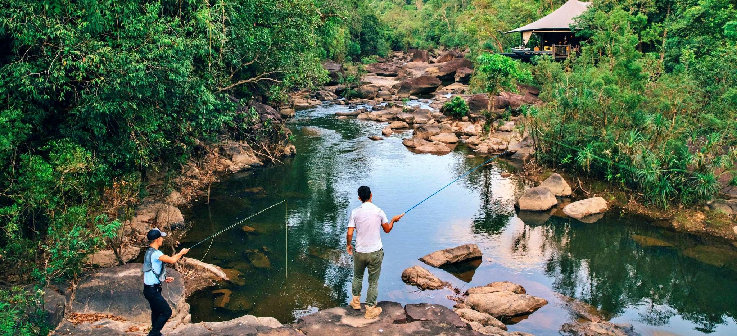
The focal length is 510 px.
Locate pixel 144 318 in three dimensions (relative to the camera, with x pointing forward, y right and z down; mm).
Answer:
(7699, -3397, 2288)

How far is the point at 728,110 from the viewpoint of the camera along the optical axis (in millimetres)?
14000

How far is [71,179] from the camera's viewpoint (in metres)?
9.19

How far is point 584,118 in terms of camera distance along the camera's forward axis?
54.3 ft

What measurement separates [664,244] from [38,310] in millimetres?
13378

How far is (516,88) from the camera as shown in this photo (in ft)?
92.7

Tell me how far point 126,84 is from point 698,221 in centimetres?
1429

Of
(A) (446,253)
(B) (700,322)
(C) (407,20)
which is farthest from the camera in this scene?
(C) (407,20)

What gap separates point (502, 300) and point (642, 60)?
40.1 ft

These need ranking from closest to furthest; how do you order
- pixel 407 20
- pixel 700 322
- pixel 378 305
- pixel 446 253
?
1. pixel 378 305
2. pixel 700 322
3. pixel 446 253
4. pixel 407 20

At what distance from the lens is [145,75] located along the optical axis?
9.99 metres

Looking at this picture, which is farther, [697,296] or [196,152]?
[196,152]

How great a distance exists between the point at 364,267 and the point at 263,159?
1359 cm

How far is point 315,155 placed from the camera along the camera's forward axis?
836 inches

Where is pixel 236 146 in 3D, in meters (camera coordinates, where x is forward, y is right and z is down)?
(19.58, -5.09, -0.84)

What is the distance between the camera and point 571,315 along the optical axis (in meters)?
9.41

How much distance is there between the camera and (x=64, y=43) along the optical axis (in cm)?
900

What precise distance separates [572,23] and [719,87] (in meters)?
16.1

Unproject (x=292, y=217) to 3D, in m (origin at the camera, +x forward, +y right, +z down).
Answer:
(14.44, -2.17, 1.40)

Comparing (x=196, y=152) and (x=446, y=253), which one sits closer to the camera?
(x=446, y=253)

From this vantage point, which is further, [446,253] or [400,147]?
[400,147]

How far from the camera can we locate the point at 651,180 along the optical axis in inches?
547

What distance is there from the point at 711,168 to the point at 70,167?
14849 millimetres
